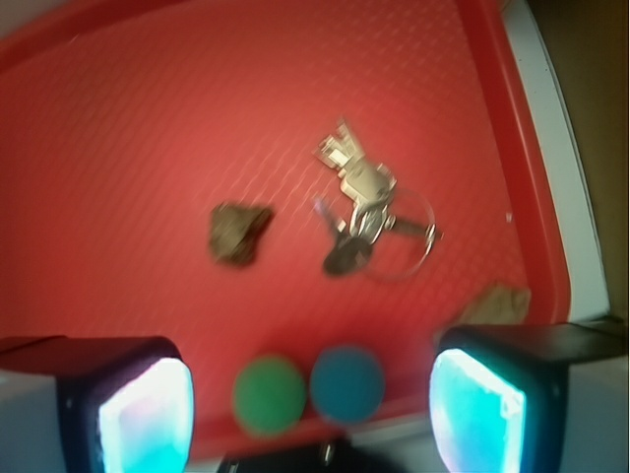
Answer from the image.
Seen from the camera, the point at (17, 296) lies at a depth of 21.0 cm.
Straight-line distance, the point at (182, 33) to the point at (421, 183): 19.2 cm.
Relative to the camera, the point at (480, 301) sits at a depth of 19.6 cm.
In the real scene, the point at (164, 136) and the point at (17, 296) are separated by 15.2 cm, point to point.
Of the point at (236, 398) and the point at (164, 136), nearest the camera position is the point at (236, 398).
